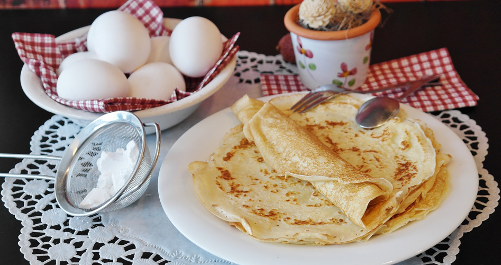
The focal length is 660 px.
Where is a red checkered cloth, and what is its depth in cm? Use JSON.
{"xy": [400, 74], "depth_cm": 65.4}
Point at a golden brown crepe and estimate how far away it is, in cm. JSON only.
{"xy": [320, 184], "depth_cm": 47.7}
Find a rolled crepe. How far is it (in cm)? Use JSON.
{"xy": [315, 164], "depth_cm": 49.1}
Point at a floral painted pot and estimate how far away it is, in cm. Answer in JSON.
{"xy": [332, 52], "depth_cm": 60.1}
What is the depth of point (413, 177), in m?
0.483
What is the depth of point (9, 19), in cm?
79.9
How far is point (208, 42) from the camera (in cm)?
58.4
